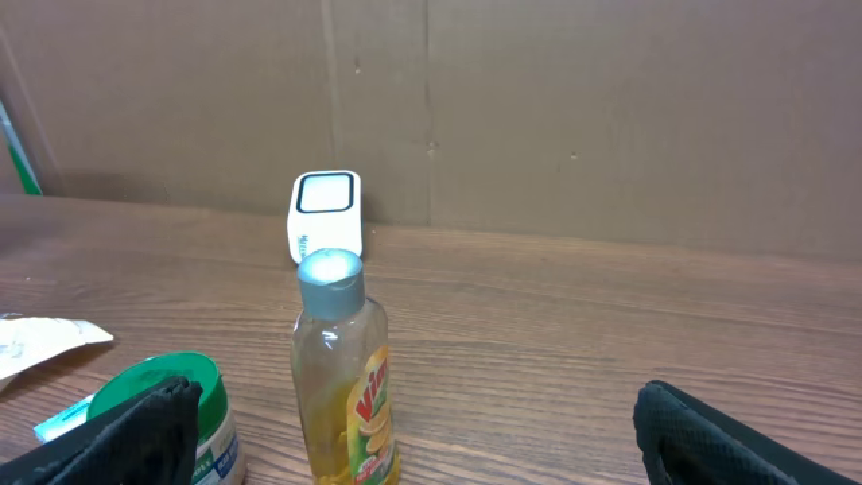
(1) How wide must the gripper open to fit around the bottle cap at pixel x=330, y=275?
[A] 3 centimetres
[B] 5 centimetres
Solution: [A]
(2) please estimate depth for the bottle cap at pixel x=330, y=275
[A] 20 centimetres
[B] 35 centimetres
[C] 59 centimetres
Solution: [A]
